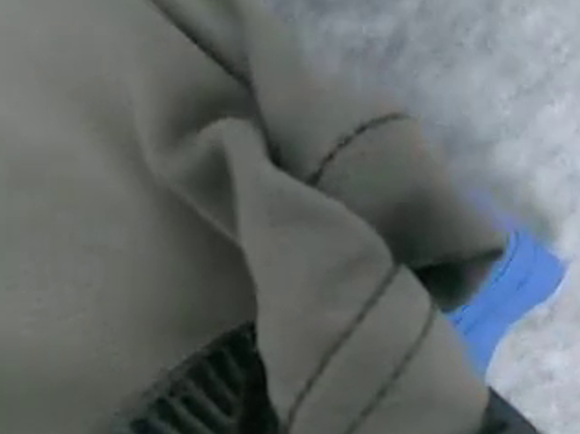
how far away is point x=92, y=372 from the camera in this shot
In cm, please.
15.5 cm
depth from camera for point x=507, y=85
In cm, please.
21.9 cm
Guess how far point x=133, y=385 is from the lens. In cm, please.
15.5 cm
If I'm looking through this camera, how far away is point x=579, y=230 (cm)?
22.1 cm
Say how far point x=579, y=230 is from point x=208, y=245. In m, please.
0.115 m
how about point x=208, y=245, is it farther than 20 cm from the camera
no
